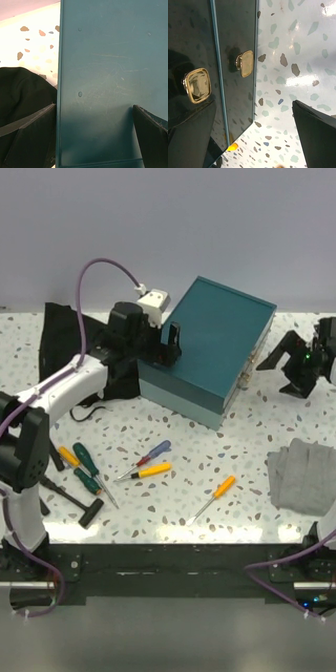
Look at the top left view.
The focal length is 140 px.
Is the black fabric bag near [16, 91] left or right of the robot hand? left
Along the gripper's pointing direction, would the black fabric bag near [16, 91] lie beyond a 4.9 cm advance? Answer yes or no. yes
